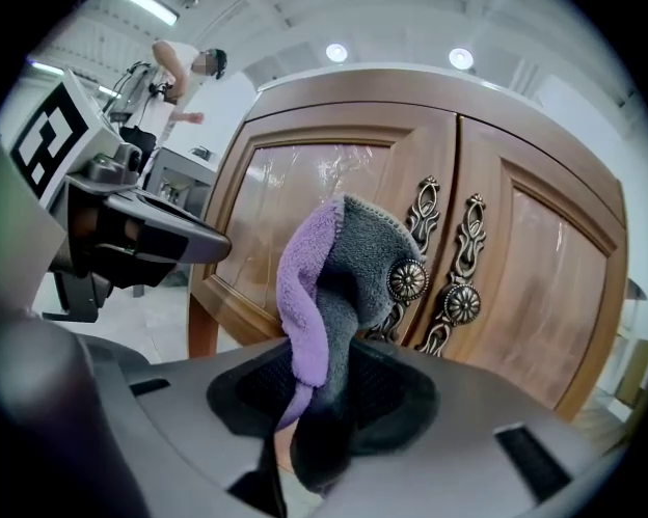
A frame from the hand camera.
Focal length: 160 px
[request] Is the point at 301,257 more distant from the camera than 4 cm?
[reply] yes
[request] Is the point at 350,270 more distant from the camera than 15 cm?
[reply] no
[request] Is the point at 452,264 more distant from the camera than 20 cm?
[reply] no
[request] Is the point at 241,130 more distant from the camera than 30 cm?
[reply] no
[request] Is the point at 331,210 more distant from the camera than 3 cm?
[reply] yes
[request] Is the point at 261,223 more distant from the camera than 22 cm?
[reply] no
